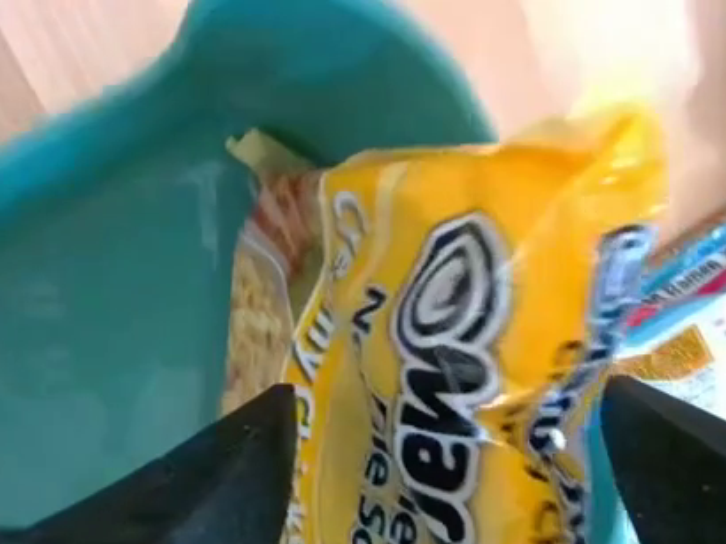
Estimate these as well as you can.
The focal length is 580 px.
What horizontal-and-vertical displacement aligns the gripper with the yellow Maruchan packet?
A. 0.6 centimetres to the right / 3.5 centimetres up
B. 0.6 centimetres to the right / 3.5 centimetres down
A

